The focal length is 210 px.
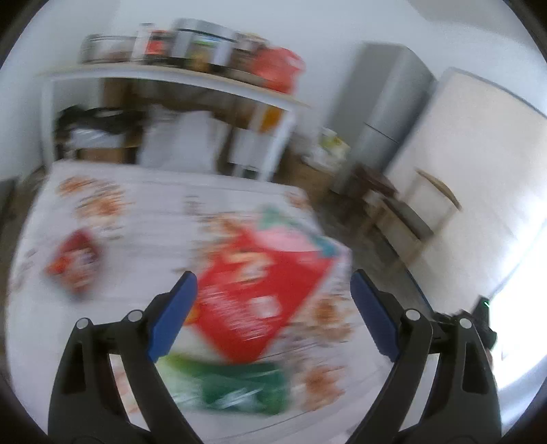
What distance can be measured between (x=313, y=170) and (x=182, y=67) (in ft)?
3.765

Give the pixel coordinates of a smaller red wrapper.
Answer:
(75, 263)

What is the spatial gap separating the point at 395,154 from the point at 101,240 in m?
2.113

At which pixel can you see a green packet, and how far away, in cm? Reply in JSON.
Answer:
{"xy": [236, 389], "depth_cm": 13.9}

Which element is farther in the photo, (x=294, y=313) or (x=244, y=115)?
(x=244, y=115)

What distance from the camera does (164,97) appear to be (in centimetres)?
126.6

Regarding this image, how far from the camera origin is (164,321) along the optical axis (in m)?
0.073

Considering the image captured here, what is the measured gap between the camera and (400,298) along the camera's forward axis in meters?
1.133

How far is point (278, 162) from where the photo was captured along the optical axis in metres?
1.758

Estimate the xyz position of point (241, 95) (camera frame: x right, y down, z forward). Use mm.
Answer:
(-115, -427, 643)

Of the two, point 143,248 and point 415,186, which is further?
point 415,186

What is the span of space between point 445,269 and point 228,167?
5.902ft

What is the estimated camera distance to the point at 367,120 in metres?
1.559

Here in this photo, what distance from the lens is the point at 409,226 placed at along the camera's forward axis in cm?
104.3

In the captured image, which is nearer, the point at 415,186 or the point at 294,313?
the point at 294,313

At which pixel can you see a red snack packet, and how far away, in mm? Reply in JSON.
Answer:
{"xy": [263, 294], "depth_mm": 255}

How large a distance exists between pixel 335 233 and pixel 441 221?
84.4 cm

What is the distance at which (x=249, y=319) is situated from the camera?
0.776ft

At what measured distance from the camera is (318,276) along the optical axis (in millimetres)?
256

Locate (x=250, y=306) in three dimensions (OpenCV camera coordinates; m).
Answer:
(-0.030, 0.112, 0.246)
